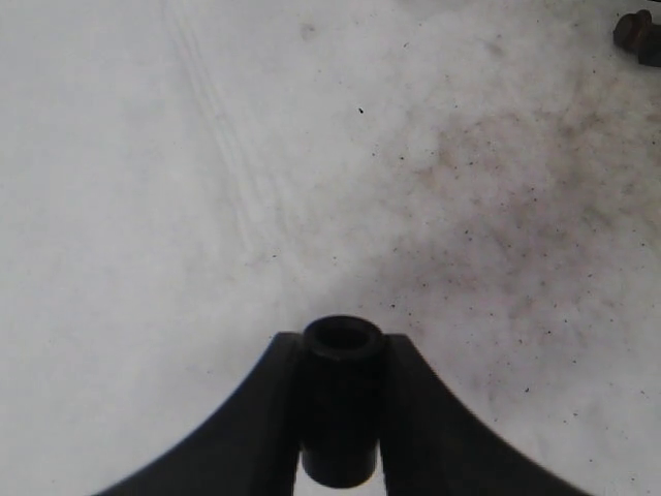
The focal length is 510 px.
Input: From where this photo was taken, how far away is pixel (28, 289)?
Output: 25.7 centimetres
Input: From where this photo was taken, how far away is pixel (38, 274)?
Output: 25.9 centimetres
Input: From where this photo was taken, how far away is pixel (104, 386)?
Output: 24.6 centimetres
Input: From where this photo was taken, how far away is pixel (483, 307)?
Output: 24.2 centimetres
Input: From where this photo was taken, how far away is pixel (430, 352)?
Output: 24.0 centimetres
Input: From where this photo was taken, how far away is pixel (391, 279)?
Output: 24.7 centimetres
